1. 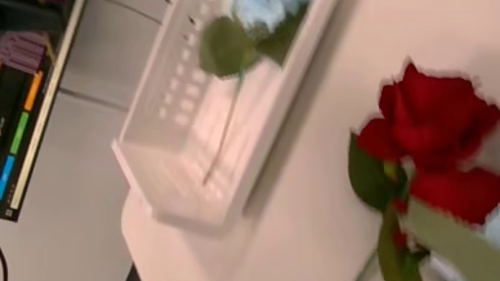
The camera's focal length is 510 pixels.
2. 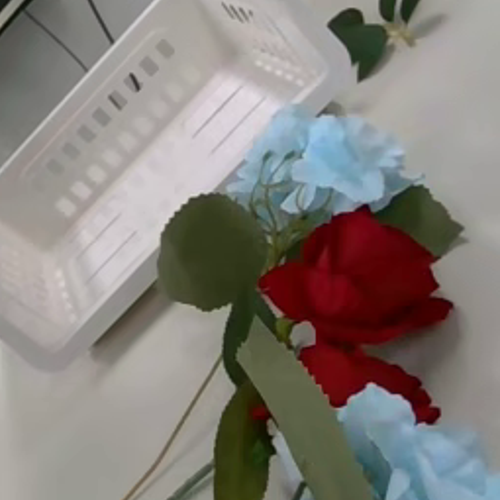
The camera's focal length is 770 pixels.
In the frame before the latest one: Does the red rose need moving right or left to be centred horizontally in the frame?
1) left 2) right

1

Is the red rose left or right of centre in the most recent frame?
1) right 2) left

1

